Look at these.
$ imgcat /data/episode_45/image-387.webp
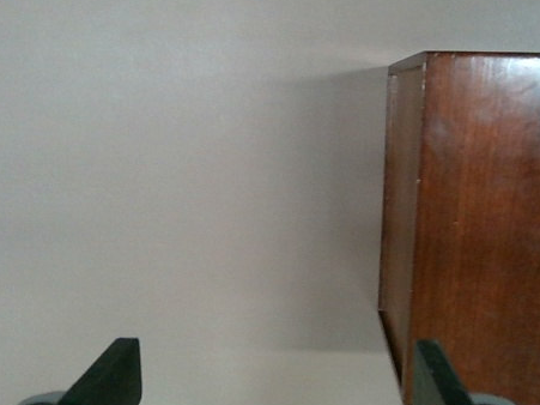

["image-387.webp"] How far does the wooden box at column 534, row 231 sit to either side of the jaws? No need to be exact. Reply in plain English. Approximately 22 cm to the right.
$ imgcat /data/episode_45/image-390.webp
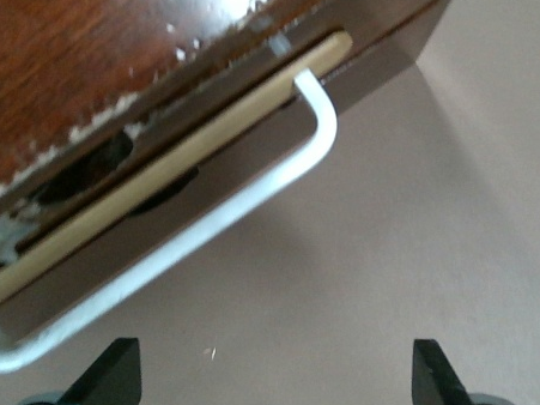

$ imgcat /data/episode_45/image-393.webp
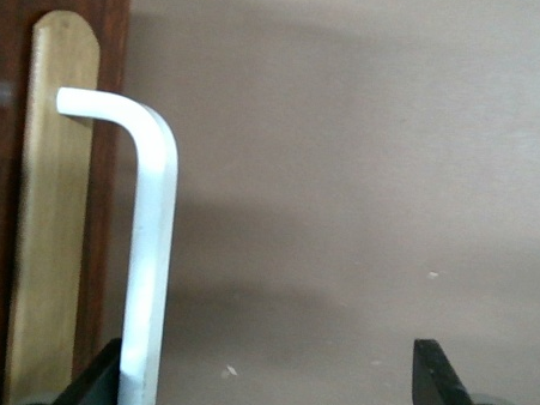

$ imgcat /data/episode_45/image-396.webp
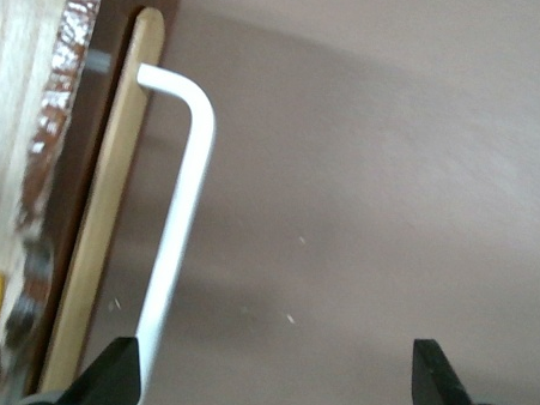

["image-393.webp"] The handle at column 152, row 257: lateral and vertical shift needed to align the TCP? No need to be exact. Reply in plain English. Shift it 3 cm to the left and 5 cm up.
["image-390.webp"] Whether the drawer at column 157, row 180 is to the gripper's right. no
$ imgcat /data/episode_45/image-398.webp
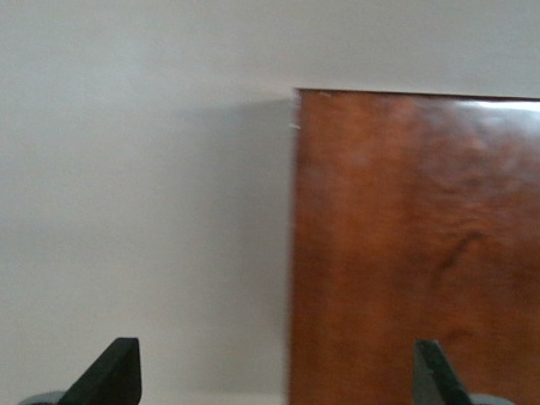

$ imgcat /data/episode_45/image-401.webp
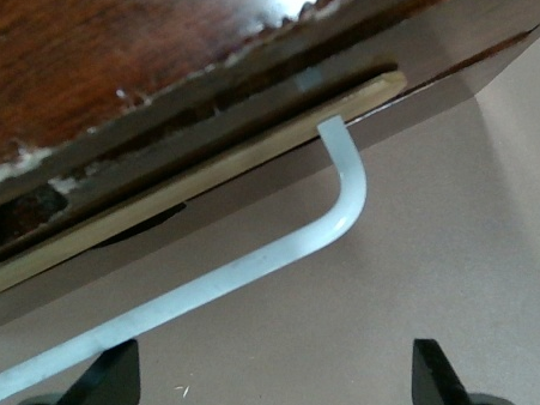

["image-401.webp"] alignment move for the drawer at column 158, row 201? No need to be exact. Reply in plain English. It needs 3 cm to the left and 6 cm up.
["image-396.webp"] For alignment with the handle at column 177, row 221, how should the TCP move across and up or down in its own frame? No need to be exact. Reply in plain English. Roughly 3 cm to the left and 5 cm up.
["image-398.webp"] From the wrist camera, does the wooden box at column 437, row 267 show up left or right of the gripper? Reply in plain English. Right for the wooden box at column 437, row 267.
